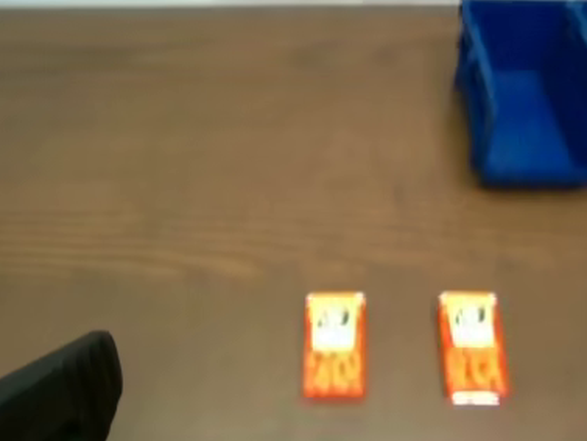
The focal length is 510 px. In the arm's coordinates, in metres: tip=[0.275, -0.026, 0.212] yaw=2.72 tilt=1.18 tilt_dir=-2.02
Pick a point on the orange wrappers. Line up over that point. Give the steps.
Orange wrappers: pixel (337, 345)
Where the gripper would land: below the image
Offset right in the image ≈ -0.009 m
Offset up in the image ≈ 0.091 m
Image right, in the arm's axes = (cos(yaw), sin(yaw)) = (cos(2.72), sin(2.72)) = (-0.912, 0.409)
Image up, in the arm's axes = (-sin(yaw), cos(yaw)) = (-0.409, -0.912)
Move = offset right × image right + offset up × image up = -0.009 × (-0.912, 0.409) + 0.091 × (-0.409, -0.912) = (-0.029, -0.087) m
New position = tip + move = (0.275, -0.026) + (-0.029, -0.087) = (0.246, -0.113) m
Distance to move = √((-0.029)² + (-0.087)²) = 0.092 m
Lined up before the move (within 0.02 m)? 0.092 ≥ 0.02, so no
